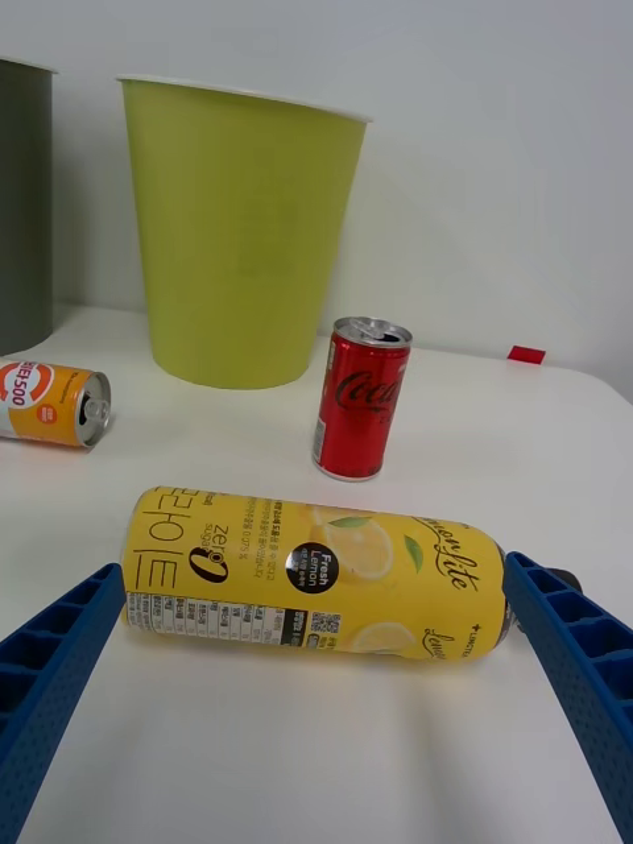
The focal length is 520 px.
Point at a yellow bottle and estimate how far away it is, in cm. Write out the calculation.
Pixel: (318, 576)
Edges: (310, 646), (326, 506)
Span in the image = sqrt((326 - 310)**2 + (646 - 506)**2) = 141 px
Real span ~ 6.0 cm
Distance = focal length * real span / span in the image = 520 * 6.0 / 141 = 22.1 cm
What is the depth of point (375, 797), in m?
0.190
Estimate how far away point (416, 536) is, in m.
0.226
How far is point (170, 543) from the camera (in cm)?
20.9
